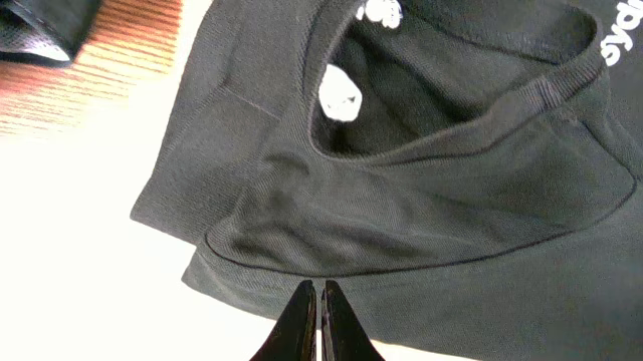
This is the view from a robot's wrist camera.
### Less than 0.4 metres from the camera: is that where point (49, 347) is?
Yes.

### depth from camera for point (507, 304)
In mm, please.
Approximately 159 millimetres.

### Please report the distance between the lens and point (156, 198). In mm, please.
Approximately 146 millimetres.

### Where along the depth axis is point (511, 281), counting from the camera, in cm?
Approximately 15.5 centimetres.

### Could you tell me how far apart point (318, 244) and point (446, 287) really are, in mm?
Approximately 65 millimetres.

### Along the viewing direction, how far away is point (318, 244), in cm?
Approximately 14.5 centimetres.

